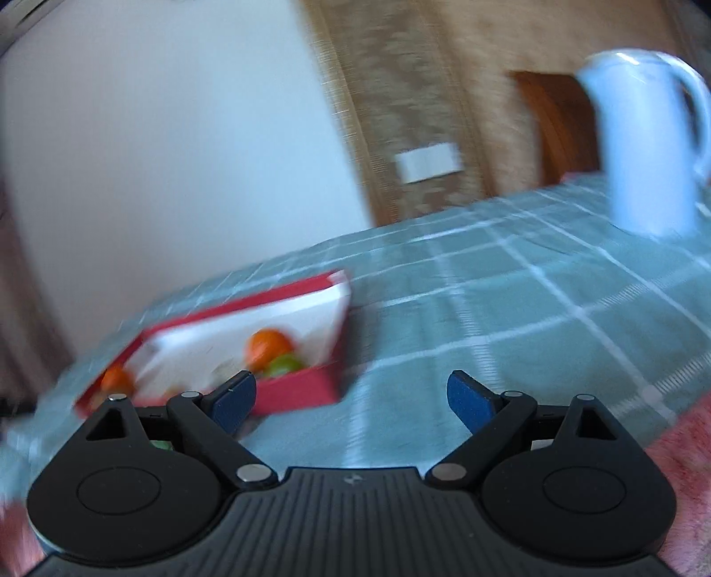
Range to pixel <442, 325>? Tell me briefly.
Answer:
In camera coordinates, pixel <442, 325> has a depth of 277 mm.
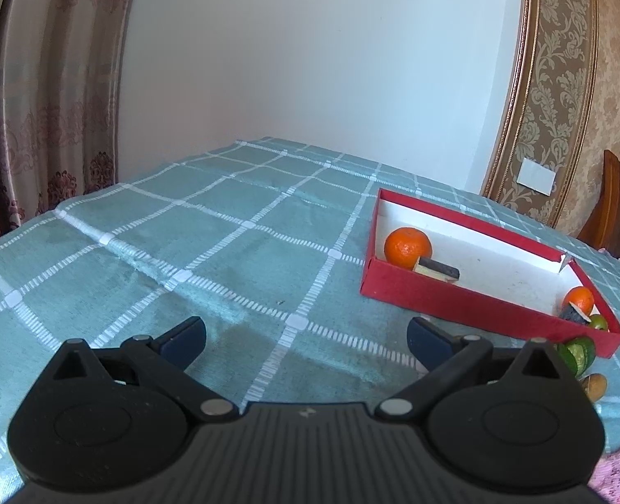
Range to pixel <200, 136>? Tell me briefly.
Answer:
In camera coordinates, pixel <200, 136> has a depth of 863 mm.
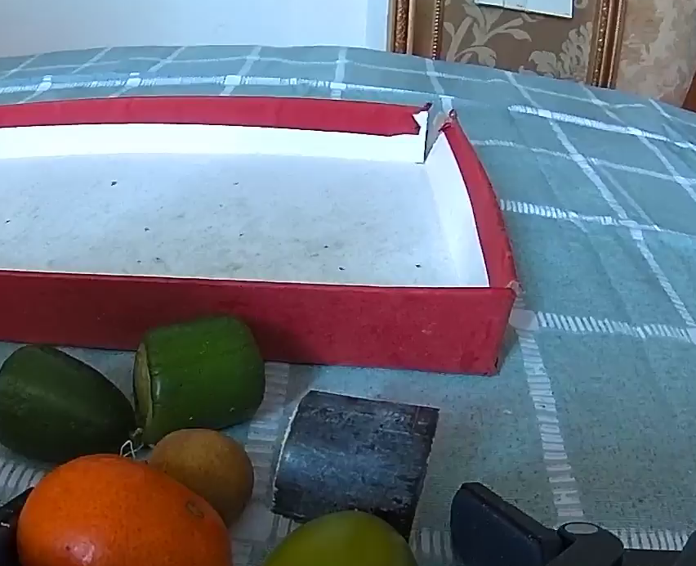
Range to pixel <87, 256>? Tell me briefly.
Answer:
In camera coordinates, pixel <87, 256> has a depth of 244 mm.
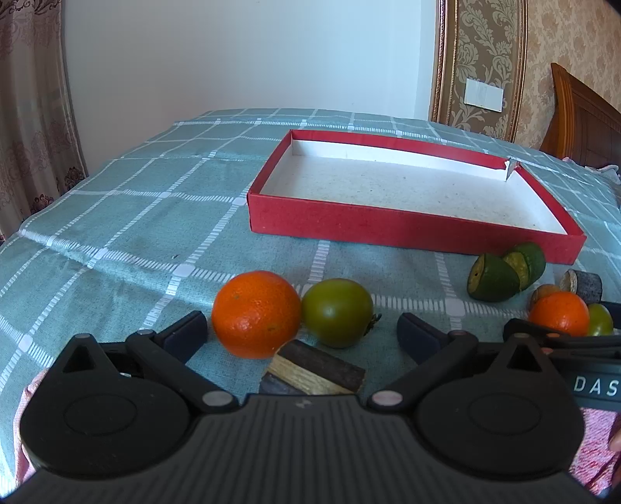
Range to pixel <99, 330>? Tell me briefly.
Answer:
In camera coordinates, pixel <99, 330> has a depth of 140 mm.
